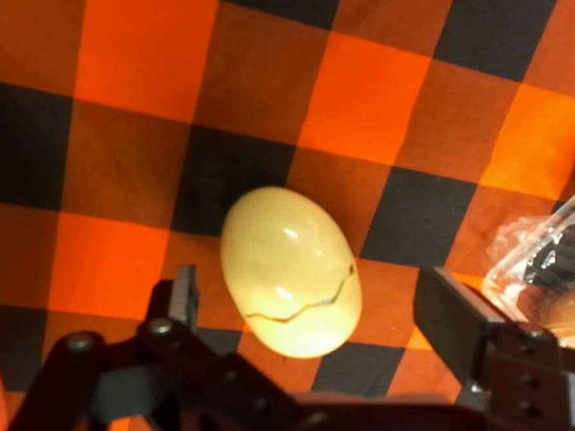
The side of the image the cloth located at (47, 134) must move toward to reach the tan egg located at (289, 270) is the right.
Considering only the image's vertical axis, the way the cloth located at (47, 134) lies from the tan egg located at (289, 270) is up.
